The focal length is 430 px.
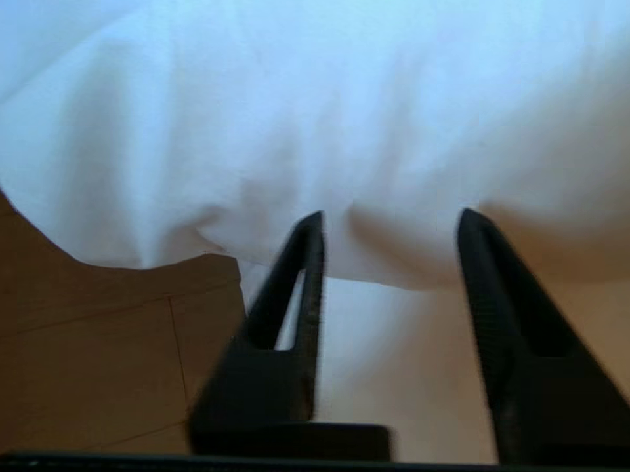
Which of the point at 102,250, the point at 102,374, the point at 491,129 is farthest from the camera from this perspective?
the point at 102,374

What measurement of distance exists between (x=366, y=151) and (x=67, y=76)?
0.306 ft

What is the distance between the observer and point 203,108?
0.428ft

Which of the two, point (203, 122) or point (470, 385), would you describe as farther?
point (470, 385)

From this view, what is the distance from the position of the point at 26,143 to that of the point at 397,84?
0.12m

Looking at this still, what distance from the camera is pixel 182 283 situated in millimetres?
737

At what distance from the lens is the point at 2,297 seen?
685mm

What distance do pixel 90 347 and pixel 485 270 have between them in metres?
0.71

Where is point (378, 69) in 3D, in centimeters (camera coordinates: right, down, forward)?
(1.8, -4.6, 11.8)

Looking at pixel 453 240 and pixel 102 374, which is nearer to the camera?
pixel 453 240

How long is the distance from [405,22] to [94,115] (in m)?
0.10

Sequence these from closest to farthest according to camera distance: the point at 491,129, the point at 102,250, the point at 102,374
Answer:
the point at 491,129 < the point at 102,250 < the point at 102,374

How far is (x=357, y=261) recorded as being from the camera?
0.543 ft

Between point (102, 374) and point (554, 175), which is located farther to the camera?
point (102, 374)

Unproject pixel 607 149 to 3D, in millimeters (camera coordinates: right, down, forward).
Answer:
(84, -25, 114)

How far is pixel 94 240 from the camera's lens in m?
0.17

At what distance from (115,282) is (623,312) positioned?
2.309 feet

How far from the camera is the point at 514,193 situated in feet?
0.42

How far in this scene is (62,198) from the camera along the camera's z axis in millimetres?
154

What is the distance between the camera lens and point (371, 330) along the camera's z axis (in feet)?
0.65

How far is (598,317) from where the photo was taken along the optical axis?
7.97 inches

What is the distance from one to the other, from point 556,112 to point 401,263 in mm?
75

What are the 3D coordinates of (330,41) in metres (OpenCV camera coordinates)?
(0.005, -0.053, 0.117)
